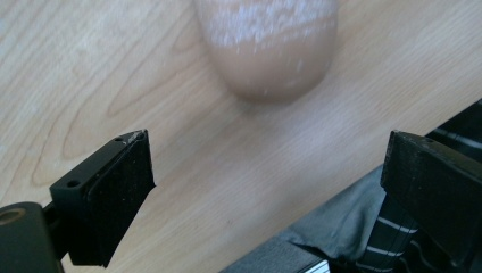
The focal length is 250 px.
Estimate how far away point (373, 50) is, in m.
0.126
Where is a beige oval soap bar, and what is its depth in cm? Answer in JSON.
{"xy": [269, 36], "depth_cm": 9.6}
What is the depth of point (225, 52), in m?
0.102
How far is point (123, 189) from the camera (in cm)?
7.5
